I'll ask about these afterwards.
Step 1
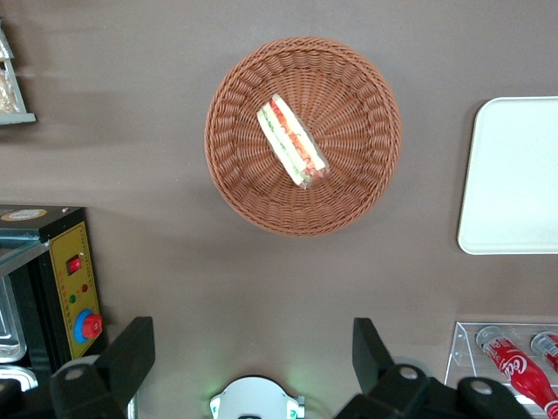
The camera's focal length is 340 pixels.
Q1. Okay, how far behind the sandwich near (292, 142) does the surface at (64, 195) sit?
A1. Around 13.6 cm

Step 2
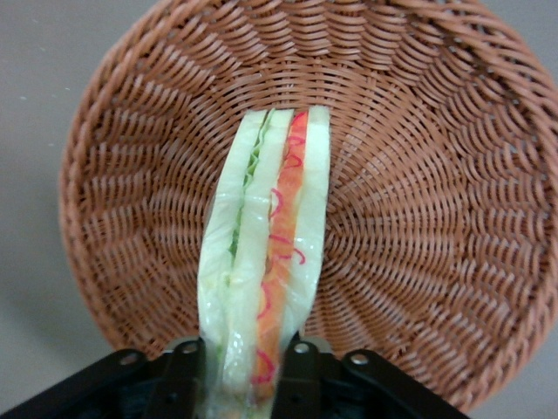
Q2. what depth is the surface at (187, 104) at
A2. Around 21.7 cm

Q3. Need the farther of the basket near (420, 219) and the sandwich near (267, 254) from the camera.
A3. The basket

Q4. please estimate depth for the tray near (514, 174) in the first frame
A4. Around 56.5 cm

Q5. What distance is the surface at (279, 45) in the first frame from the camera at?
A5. Around 46.5 cm

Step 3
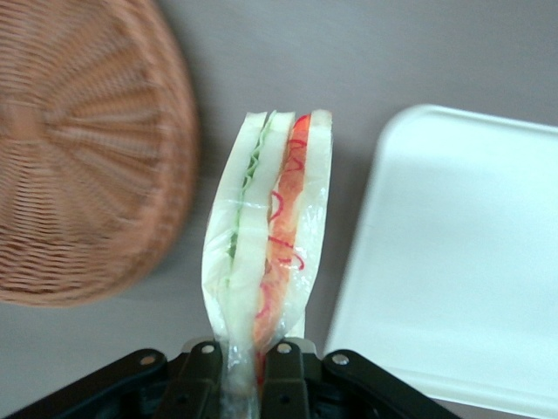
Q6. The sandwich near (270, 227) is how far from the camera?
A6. Around 13.2 cm

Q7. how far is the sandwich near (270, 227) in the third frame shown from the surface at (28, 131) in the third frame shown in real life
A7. Around 26.0 cm

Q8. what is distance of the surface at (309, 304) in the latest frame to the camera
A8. Around 32.5 cm

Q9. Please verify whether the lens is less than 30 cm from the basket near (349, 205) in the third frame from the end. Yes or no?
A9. No

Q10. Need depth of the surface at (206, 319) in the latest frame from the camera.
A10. Around 33.8 cm

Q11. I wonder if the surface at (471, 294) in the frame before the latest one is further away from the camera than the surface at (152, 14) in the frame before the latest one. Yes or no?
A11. Yes

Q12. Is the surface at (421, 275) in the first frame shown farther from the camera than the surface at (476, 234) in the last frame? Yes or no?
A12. Yes

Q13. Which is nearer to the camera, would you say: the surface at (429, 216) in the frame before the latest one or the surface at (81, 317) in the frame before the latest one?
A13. The surface at (429, 216) in the frame before the latest one

